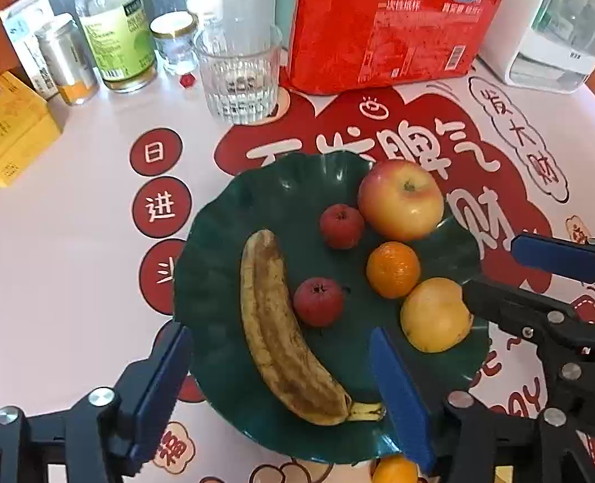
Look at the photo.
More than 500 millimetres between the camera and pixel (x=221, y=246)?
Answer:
No.
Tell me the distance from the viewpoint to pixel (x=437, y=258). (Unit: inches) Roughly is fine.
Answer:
11 inches.
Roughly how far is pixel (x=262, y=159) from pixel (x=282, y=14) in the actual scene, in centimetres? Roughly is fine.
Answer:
17 centimetres.
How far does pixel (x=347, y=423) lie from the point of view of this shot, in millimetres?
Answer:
205 millimetres.
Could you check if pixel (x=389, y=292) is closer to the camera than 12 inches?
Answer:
Yes.
